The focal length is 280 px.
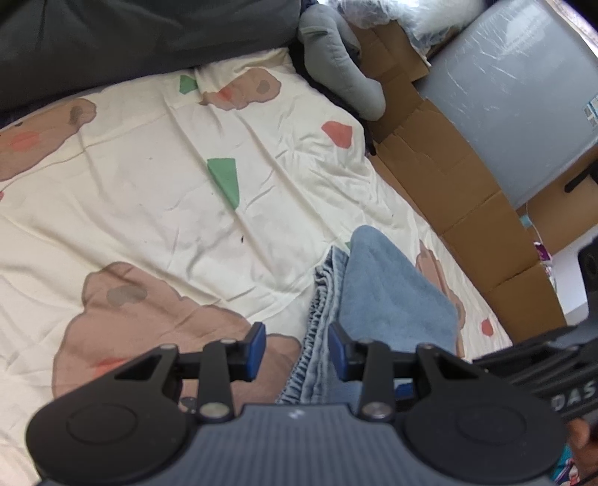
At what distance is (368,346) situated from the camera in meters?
0.101

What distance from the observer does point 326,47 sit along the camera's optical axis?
428mm

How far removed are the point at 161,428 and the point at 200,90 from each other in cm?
44.0

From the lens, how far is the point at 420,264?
1.487 ft

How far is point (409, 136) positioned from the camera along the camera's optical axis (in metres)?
0.640

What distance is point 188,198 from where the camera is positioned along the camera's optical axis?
0.830ft

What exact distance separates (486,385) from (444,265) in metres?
0.545

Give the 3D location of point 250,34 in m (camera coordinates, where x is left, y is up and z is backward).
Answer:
(0.085, 0.429, -0.377)

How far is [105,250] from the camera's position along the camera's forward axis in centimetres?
19.2

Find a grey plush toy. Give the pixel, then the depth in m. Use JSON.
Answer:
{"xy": [336, 64], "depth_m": 0.443}

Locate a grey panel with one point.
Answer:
(523,97)

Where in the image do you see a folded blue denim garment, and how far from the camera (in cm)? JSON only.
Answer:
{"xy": [389, 292], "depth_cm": 27.7}

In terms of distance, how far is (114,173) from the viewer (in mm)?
223

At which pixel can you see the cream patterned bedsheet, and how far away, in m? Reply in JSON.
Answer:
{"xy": [150, 209], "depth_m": 0.227}

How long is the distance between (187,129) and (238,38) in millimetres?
261

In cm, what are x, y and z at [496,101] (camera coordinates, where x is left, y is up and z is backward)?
(-50.8, 41.5, -47.1)

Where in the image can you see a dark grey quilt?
[123,37]

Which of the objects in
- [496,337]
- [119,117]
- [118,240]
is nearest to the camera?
[118,240]

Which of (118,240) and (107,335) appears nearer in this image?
(107,335)

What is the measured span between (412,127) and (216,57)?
0.511 meters

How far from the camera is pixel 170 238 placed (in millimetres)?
228

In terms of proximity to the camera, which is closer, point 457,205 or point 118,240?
point 118,240
